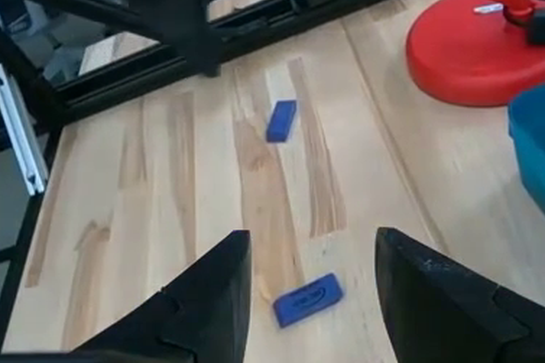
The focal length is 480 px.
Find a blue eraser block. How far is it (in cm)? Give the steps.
Pixel: (318, 294)
Edges: (276, 314), (339, 285)
Apparent span = √((339 - 276)² + (314 - 285)²) = 69 px
Physical span ≈ 4.8 cm
Depth = focal length × physical span / apparent span = 480 × 4.8 / 69 = 33.4 cm
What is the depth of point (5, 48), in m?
0.517
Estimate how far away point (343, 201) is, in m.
0.379
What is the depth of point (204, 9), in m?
0.359
